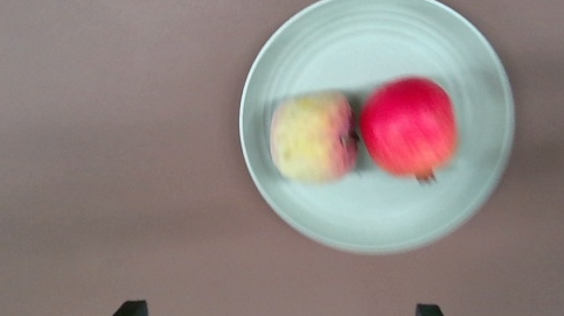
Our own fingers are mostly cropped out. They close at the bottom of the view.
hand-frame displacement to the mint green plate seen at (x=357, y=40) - Right by 4.8cm, then up by 12.6cm, then forward by 22.8cm
